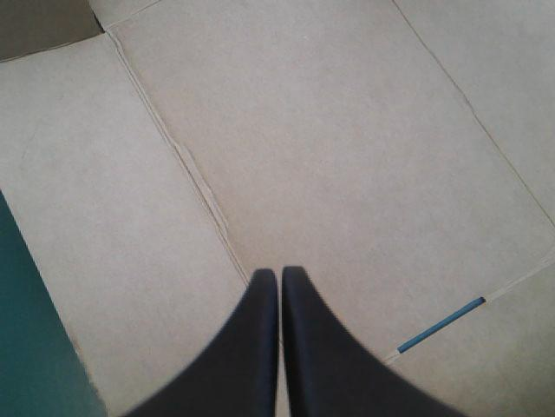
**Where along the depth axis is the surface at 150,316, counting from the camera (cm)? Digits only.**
26.7

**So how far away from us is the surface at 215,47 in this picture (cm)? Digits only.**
29.5

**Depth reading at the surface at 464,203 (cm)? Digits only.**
26.9

